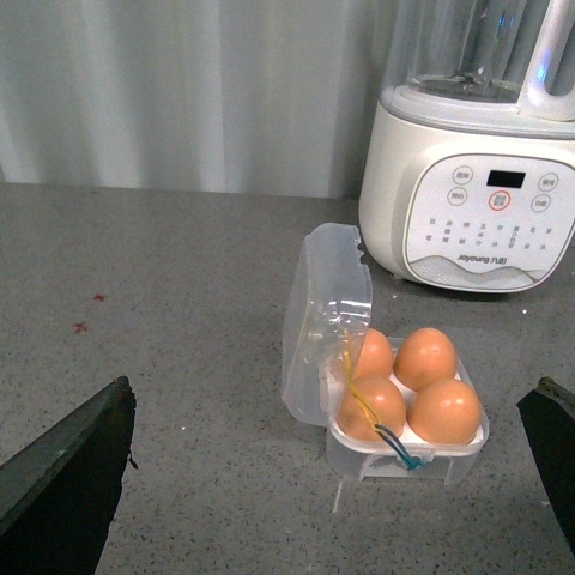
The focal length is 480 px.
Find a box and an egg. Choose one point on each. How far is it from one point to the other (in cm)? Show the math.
Box: pixel (327, 318), depth ~ 22.7 cm
Egg: pixel (445, 412), depth ~ 27.1 cm
Difference across the image ~ 9.0 cm
Depth difference = 27.1 - 22.7 = 4.4 cm
Distance = sqrt(difference across the image**2 + depth difference**2) = sqrt(9.0**2 + 4.4**2) = 10.0 cm
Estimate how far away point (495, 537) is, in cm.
26.3
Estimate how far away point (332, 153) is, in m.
0.665
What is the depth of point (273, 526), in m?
0.263
